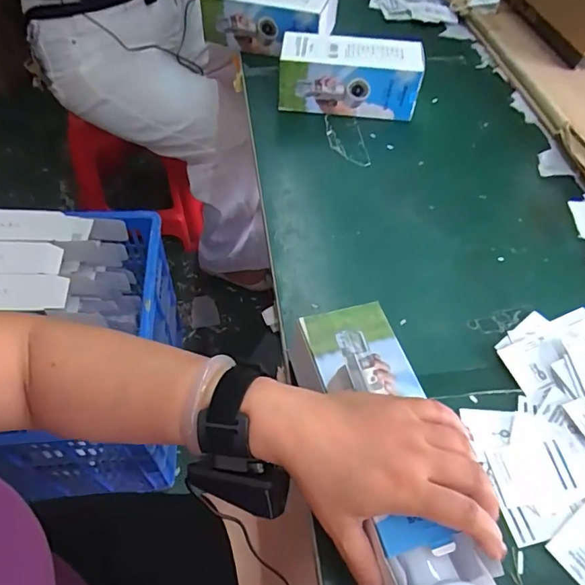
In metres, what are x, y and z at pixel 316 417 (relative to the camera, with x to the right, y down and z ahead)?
(0.015, 0.080, 0.300)

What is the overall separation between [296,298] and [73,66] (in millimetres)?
770

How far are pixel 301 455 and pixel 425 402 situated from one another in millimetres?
97

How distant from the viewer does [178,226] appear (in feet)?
4.35

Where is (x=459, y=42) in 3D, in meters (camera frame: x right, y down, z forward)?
(0.270, -0.406, 0.786)

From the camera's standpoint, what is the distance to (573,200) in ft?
1.82

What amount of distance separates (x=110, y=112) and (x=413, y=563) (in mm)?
963

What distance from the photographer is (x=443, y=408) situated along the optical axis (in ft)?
1.08

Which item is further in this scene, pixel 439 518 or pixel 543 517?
pixel 543 517

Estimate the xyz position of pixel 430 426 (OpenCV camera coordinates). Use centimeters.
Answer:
(9.1, 8.9, 31.2)

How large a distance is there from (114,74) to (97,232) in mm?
322

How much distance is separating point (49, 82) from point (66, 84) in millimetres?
38

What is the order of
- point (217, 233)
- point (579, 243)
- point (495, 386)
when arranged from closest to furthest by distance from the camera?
point (495, 386), point (579, 243), point (217, 233)

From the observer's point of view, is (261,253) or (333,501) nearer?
(333,501)

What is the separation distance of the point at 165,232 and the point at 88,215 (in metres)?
0.44

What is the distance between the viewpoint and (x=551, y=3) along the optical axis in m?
0.71

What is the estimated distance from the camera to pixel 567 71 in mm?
684

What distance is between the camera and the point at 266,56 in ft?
2.34

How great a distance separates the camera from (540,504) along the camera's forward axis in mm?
370

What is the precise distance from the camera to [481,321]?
1.543 ft

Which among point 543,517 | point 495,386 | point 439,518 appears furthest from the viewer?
point 495,386

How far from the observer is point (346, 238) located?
0.53 m

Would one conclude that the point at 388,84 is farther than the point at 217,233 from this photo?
No
